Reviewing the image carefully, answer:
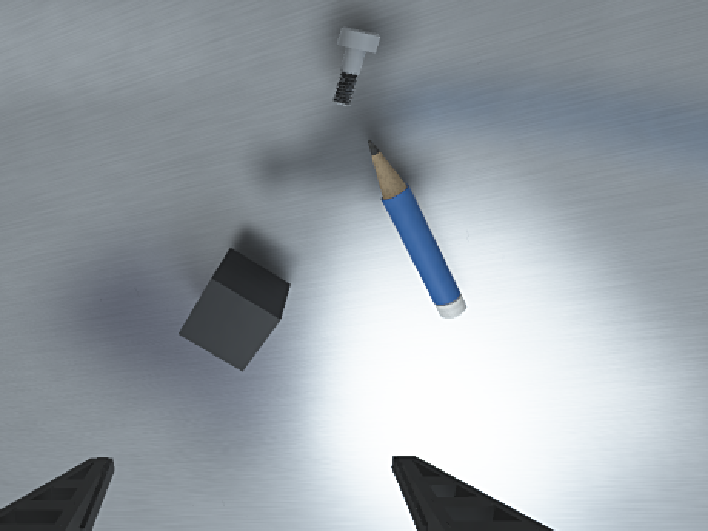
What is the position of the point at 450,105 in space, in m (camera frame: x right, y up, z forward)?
(0.035, 0.064, 0.212)

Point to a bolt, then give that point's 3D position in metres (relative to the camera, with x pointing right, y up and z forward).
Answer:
(353, 60), at (-0.003, 0.078, 0.193)

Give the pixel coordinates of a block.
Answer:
(237,310)

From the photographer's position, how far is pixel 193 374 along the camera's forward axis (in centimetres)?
26.8

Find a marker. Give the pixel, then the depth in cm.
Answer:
[417,239], 22.1 cm

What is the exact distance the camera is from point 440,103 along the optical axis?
0.21 m

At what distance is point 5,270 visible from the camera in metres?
0.24

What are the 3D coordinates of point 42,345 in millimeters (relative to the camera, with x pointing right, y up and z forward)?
(-198, -50, 260)

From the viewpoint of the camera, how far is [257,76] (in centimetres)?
20.4

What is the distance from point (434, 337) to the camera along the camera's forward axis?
25.7 cm

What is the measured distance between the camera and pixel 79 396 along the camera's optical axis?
27.6 cm

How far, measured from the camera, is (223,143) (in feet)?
0.70

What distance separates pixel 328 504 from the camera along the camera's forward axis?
1.017ft

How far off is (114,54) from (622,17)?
197 mm
